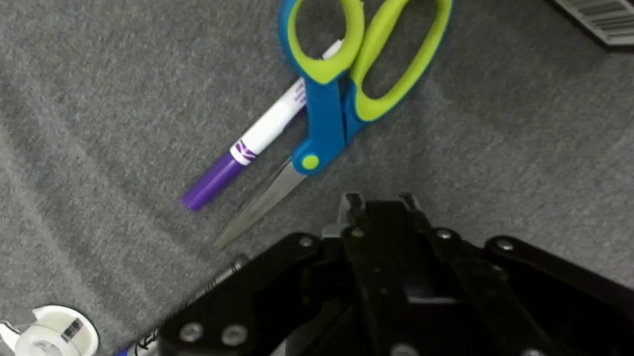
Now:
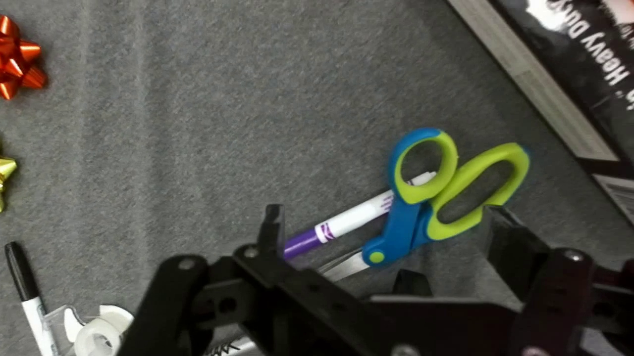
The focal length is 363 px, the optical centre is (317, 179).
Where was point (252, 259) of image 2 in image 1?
on the gripper
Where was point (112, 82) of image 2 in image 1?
out of view
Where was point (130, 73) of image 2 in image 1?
out of view
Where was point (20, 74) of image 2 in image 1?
out of view
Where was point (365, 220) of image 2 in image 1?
[284, 123]
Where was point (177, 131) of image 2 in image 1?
[22, 82]
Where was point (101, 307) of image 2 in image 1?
[35, 311]
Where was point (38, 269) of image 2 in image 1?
out of view
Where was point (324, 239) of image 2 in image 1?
[245, 160]
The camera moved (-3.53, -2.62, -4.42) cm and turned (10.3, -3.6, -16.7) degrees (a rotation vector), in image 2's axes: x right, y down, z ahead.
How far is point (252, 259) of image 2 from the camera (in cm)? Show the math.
In image 1: it moves with the camera, so can't triangulate
Estimated depth ~ 11.0 cm
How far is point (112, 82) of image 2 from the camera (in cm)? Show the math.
In image 1: out of view, so can't triangulate
Estimated depth ~ 29.3 cm
